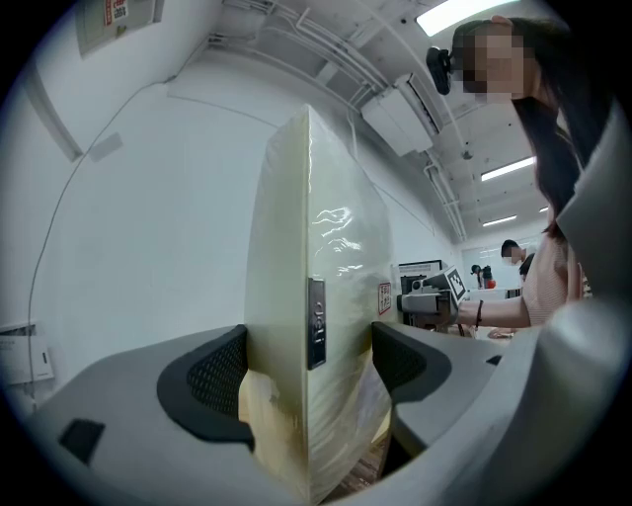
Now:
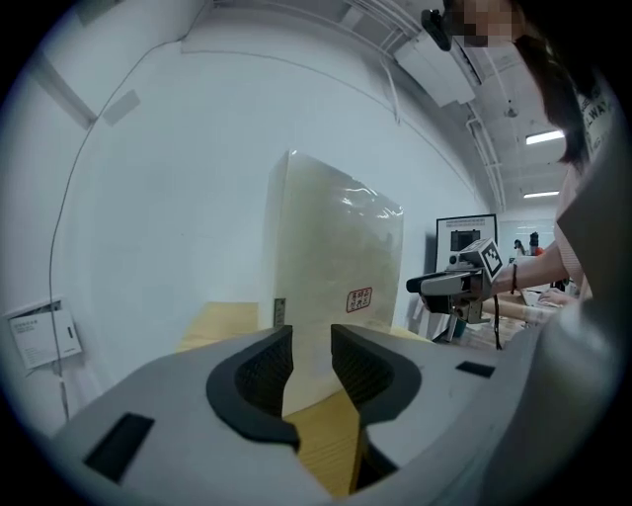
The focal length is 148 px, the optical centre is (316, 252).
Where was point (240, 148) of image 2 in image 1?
[205, 211]
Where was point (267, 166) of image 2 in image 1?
[228, 229]
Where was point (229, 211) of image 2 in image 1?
[193, 269]
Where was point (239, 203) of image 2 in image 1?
[202, 262]
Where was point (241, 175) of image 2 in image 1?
[205, 236]
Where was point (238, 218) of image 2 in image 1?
[200, 276]
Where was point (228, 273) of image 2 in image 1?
[191, 323]
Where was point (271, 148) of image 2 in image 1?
[232, 212]
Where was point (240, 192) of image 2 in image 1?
[203, 252]
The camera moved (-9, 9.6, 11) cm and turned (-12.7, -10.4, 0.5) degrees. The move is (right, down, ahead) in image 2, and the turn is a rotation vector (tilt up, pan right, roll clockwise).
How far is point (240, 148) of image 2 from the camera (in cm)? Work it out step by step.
Match in image 1: (205, 211)
Lens distortion: too large to triangulate
Depth ≈ 46.1 cm
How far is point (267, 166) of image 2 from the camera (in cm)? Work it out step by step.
Match in image 1: (228, 229)
Lens distortion: too large to triangulate
Depth ≈ 51.2 cm
